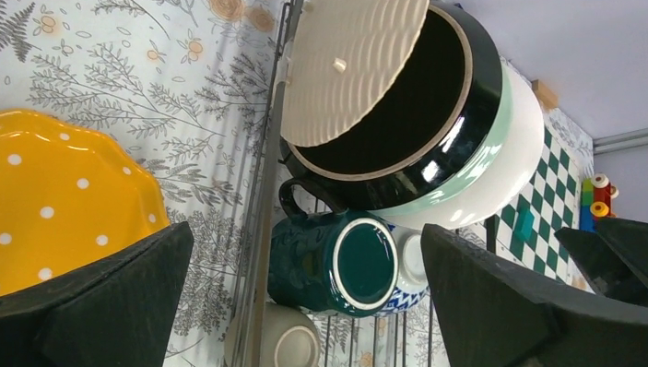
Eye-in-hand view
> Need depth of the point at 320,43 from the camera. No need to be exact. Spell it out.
thirty centimetres
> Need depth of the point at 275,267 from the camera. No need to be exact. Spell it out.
thirty-two centimetres
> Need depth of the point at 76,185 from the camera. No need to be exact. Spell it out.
twenty-eight centimetres
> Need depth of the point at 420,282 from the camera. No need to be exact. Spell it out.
thirty-nine centimetres
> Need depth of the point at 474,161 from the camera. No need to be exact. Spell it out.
thirty centimetres
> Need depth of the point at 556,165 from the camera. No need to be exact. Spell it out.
seventy-eight centimetres
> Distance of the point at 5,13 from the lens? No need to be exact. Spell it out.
twenty-eight centimetres
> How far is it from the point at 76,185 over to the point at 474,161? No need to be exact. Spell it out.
twenty-nine centimetres
